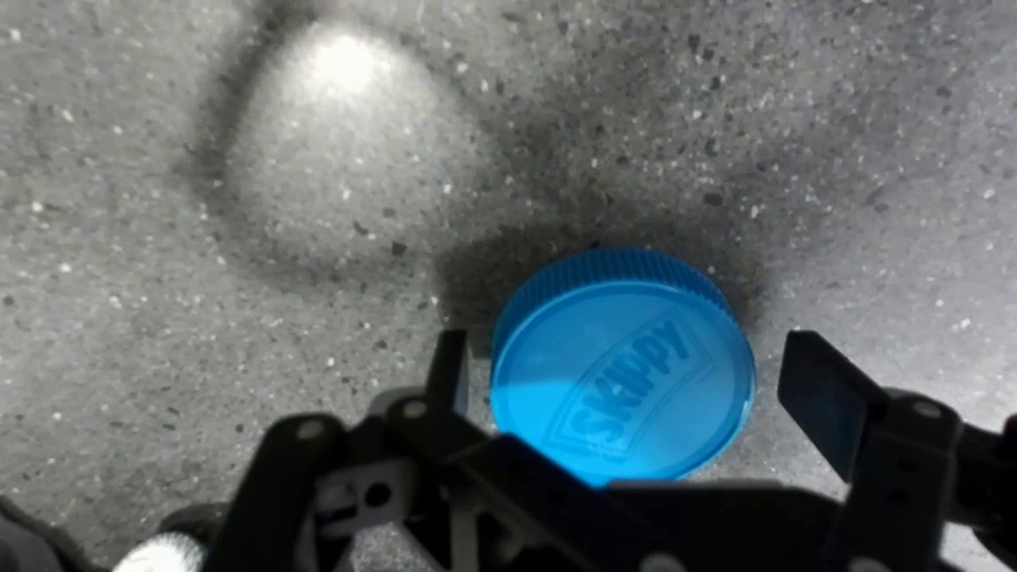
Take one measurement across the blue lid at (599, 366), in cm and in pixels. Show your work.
Real span ≈ 6.8 cm
Endpoints: (493, 366), (754, 366)
Span in pixels = 754 - 493 = 261 px
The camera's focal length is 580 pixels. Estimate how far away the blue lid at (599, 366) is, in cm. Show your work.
Depth = focal length * real span / span in pixels = 580 * 6.8 / 261 = 15.1 cm
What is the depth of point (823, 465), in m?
0.190
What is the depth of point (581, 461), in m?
0.168
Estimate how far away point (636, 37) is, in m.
0.134
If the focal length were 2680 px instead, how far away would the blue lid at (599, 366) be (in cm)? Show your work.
Depth = focal length * real span / span in pixels = 2680 * 6.8 / 261 = 69.8 cm
